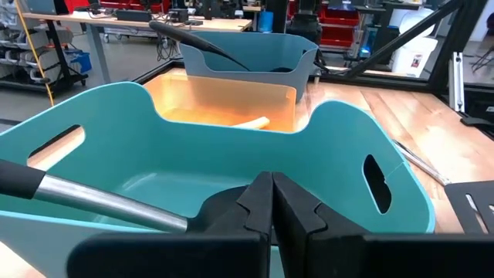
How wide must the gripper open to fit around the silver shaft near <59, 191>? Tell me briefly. About 0.016 meters across.
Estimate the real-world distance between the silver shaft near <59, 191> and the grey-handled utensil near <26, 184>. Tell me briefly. Close to 0.016 meters.
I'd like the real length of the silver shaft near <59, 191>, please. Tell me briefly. Probably 0.103 meters.
